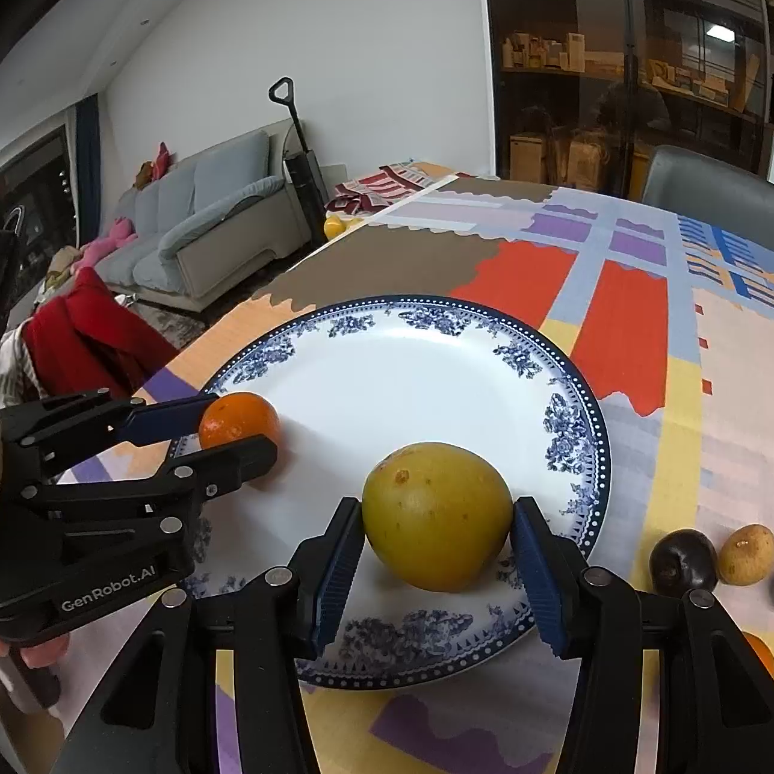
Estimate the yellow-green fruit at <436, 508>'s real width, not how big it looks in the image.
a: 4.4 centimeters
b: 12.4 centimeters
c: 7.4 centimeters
a
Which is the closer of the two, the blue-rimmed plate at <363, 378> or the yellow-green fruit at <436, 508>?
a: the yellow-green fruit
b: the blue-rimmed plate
a
